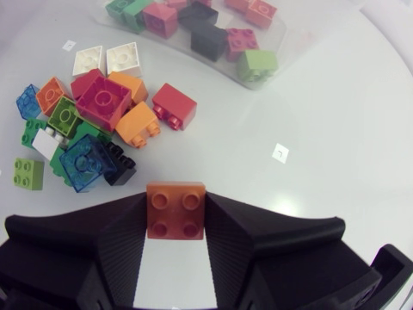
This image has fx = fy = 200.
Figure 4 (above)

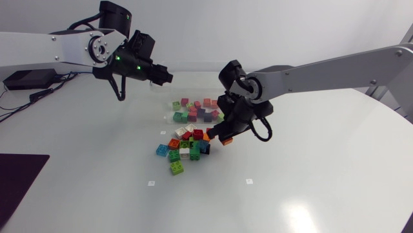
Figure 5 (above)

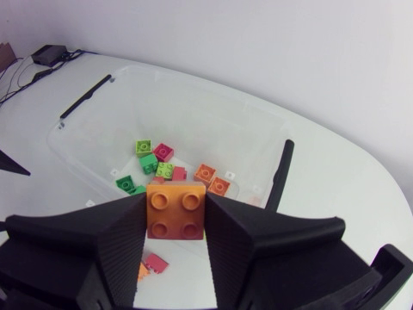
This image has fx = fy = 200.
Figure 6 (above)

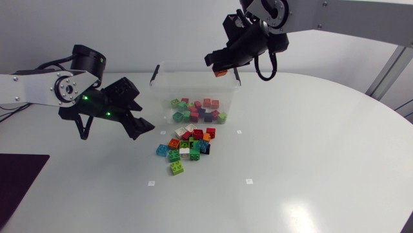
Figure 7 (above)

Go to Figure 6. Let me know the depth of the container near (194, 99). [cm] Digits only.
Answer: 27.7
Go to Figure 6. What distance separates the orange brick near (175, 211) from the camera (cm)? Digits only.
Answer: 9.7
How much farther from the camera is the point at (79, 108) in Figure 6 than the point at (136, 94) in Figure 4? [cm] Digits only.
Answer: 7.9
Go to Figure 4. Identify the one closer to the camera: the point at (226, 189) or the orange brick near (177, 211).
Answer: orange brick near (177, 211)
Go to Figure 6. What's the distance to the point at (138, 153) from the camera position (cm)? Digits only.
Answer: 36.7
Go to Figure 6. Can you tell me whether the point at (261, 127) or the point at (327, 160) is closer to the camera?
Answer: point at (261, 127)
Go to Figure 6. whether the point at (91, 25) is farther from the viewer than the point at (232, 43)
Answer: Yes.
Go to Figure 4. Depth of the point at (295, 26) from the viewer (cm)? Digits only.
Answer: 8.5
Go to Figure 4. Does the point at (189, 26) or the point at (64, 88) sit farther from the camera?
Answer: point at (64, 88)
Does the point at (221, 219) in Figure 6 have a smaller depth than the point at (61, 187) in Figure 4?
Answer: Yes.
